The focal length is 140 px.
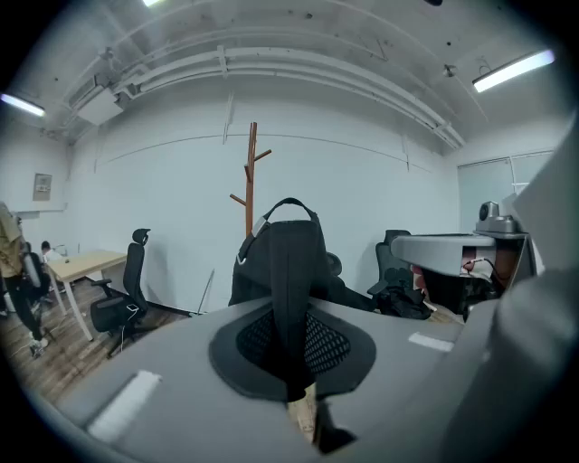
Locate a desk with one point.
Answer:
(77, 264)

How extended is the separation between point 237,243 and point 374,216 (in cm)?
164.5

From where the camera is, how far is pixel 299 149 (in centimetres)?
138.4

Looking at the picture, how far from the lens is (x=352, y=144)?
1.45m

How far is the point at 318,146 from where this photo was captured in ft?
4.61

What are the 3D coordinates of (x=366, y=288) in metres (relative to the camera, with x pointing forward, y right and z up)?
(1.567, 1.010, -0.770)

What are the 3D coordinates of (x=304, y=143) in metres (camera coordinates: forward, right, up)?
(1.384, 0.167, 0.983)

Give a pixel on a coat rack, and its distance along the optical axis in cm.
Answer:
[250,176], 57.2 cm

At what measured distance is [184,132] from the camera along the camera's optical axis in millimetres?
1182

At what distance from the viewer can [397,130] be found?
151.8 cm

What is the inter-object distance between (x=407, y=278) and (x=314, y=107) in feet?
7.50

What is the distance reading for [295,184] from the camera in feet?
4.62

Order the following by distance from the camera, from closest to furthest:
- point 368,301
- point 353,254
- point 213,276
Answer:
point 368,301, point 213,276, point 353,254

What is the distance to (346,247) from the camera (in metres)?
1.51

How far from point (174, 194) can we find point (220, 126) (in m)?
0.94

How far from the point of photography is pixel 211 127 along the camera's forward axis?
1.23m

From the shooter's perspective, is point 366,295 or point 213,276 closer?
point 213,276

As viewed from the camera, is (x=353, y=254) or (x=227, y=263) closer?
(x=227, y=263)

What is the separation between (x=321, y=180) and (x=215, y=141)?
1268mm
